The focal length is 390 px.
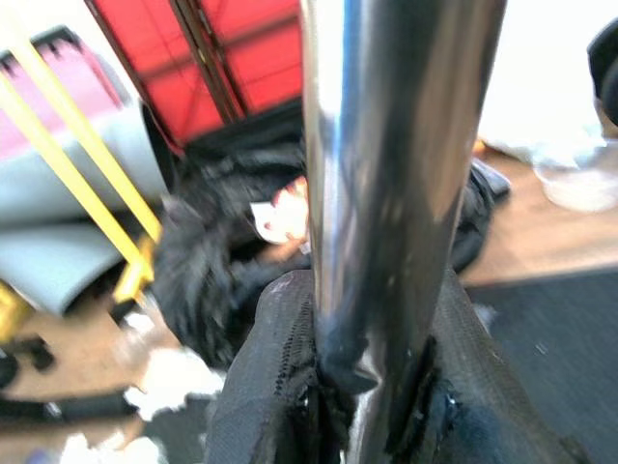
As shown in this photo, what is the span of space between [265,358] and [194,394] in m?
0.70

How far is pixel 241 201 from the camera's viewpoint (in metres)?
0.84

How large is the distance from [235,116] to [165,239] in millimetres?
573

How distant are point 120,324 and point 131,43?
75.2 centimetres

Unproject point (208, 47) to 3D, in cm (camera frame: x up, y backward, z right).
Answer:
(48.9, -106.1, -27.5)

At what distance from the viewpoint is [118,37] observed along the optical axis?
1069 mm

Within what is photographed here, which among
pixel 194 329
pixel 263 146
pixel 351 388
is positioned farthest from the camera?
pixel 263 146

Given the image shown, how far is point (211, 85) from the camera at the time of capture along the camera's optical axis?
1.10 metres

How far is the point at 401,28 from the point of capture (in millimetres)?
44

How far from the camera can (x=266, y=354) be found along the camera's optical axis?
63mm

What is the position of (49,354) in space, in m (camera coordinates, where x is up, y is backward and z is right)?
(-0.293, -0.916, -0.607)

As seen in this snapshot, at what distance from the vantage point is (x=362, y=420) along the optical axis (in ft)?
0.21

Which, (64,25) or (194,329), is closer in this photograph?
(194,329)

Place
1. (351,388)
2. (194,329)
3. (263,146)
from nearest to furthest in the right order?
(351,388) < (194,329) < (263,146)

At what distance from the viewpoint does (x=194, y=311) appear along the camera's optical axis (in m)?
0.58

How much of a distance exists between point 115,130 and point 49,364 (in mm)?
619

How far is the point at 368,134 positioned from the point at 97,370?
0.98 metres

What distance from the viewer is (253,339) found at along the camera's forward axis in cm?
7.0

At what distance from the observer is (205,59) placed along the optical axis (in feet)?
3.50

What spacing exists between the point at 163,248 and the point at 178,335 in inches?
6.85

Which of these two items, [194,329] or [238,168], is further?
[238,168]

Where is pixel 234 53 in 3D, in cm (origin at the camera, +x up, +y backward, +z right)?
(48.0, -107.6, -20.7)

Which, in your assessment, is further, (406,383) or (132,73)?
(132,73)
